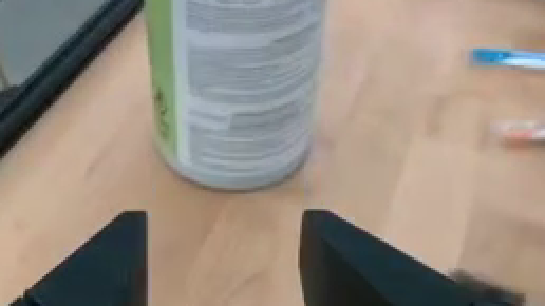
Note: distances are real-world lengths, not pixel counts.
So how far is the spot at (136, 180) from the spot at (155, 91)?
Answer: Around 2.6 inches.
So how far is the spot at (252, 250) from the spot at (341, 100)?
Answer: Around 6.1 inches.
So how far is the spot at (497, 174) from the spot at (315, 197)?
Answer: Around 4.8 inches.
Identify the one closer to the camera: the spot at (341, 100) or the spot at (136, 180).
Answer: The spot at (136, 180) is nearer.
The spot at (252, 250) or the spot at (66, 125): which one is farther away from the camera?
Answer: The spot at (66, 125) lies farther out.
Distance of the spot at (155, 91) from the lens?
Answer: Roughly 16.6 inches.
